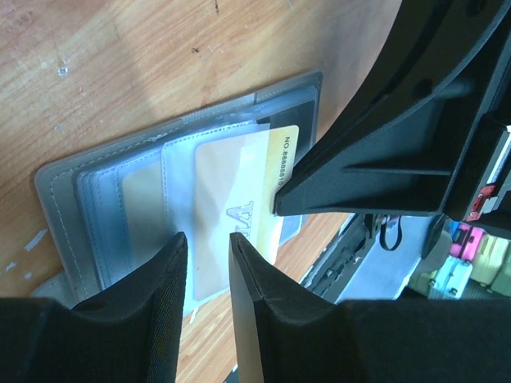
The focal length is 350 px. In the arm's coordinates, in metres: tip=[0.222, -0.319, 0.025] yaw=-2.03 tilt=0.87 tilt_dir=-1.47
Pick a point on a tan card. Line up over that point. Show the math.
Tan card: at (225, 174)
Where the gripper would land: (194, 228)
Offset right in the picture ≈ 0.016 m
Offset up in the picture ≈ 0.021 m
Picture right, in the arm's axes = (cos(yaw), sin(yaw)) = (cos(-2.03), sin(-2.03)) = (-0.443, -0.896)
Picture up, in the arm's axes = (-sin(yaw), cos(yaw)) = (0.896, -0.443)
Move = offset right * picture right + offset up * picture up = 0.016 * (-0.443, -0.896) + 0.021 * (0.896, -0.443) = (0.012, -0.024) m
New position = tip + move = (0.222, -0.319) + (0.012, -0.024) = (0.234, -0.343) m
Distance to move = sqrt(0.012^2 + (-0.024)^2) = 0.027 m
Lined up before moving (within 0.02 m)? 0.027 >= 0.02, so no
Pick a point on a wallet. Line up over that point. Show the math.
Wallet: at (58, 212)
Where the gripper would land: (194, 228)
Offset right in the picture ≈ -0.053 m
Offset up in the picture ≈ 0.026 m
Picture right, in the arm's axes = (cos(yaw), sin(yaw)) = (cos(-2.03), sin(-2.03)) = (-0.443, -0.896)
Picture up, in the arm's axes = (-sin(yaw), cos(yaw)) = (0.896, -0.443)
Move = offset right * picture right + offset up * picture up = -0.053 * (-0.443, -0.896) + 0.026 * (0.896, -0.443) = (0.047, 0.036) m
New position = tip + move = (0.222, -0.319) + (0.047, 0.036) = (0.269, -0.283) m
Distance to move = sqrt(0.047^2 + 0.036^2) = 0.059 m
Lined up before moving (within 0.02 m)? 0.059 >= 0.02, so no
